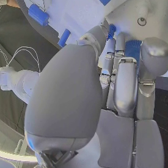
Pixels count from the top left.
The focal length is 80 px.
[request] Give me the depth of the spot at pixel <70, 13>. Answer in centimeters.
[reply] 13.4 centimeters
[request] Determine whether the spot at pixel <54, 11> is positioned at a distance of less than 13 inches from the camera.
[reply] yep
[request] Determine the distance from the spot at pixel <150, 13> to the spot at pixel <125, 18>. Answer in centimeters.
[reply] 3.1 centimeters
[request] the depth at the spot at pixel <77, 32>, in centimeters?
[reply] 17.8 centimeters
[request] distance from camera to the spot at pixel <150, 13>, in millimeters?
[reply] 53 millimeters
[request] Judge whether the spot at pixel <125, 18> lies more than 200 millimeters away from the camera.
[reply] nope
